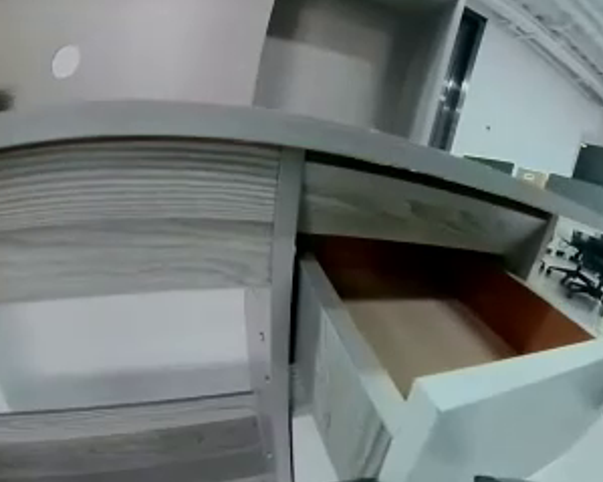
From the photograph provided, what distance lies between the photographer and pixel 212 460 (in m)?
0.422

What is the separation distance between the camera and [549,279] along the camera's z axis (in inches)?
99.04

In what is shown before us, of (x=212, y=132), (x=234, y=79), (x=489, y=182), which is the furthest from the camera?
(x=234, y=79)

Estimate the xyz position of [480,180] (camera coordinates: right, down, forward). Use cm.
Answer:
(8.2, -3.4, 13.2)

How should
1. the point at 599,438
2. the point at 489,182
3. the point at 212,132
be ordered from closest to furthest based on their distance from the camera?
the point at 212,132 → the point at 489,182 → the point at 599,438

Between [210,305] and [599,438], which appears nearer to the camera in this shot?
[210,305]

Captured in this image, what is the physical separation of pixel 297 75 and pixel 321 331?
479mm

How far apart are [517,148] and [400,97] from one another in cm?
394.2

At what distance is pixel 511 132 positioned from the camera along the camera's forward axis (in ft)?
10.860

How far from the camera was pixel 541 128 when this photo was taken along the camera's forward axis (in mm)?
3311

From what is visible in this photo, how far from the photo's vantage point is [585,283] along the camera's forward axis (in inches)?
86.40

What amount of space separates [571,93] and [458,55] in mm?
1900

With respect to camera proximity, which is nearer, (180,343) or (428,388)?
(428,388)

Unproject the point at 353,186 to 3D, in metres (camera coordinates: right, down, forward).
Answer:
(0.028, -0.031, 0.177)

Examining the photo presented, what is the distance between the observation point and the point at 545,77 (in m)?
3.117

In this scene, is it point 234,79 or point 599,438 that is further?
point 599,438

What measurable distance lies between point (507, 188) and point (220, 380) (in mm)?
501

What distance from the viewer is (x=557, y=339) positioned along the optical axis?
0.161 m

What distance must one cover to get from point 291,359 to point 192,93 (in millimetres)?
458

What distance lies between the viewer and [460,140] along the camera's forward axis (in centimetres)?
331.0

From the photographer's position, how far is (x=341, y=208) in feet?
0.614

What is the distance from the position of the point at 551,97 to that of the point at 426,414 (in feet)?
16.042

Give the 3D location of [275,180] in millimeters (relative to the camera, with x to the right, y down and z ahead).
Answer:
(-13, -29, 158)
